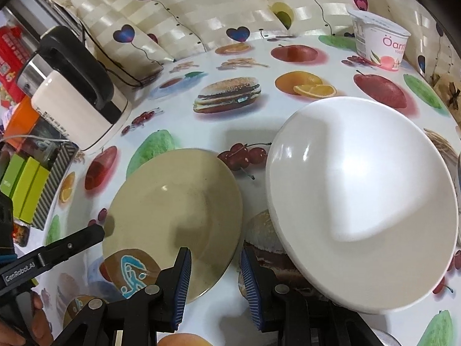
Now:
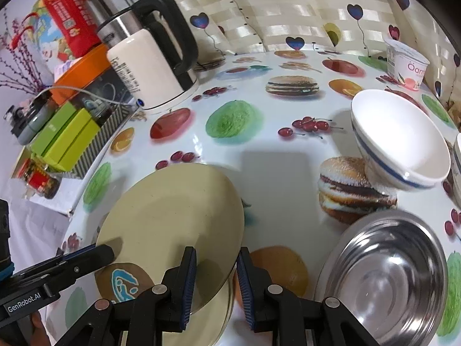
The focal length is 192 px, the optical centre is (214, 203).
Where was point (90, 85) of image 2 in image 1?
[35, 127]
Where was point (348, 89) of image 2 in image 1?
[301, 85]
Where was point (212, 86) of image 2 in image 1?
[142, 110]
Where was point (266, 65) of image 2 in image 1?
[202, 70]
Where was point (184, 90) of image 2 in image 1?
[112, 123]
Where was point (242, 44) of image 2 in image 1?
[179, 48]
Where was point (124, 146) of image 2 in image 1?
[68, 196]
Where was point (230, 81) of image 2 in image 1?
[160, 100]
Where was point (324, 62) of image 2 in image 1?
[273, 52]
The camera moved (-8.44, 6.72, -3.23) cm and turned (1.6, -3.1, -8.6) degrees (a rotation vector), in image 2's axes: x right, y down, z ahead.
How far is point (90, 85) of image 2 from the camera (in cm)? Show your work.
Match in image 1: (35, 127)
Lens distortion: too large to triangulate
Estimated depth ≈ 36.6 cm
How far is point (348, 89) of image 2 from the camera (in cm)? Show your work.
Match in image 1: (301, 85)
Lens distortion: too large to triangulate
Estimated depth ≈ 22.0 cm
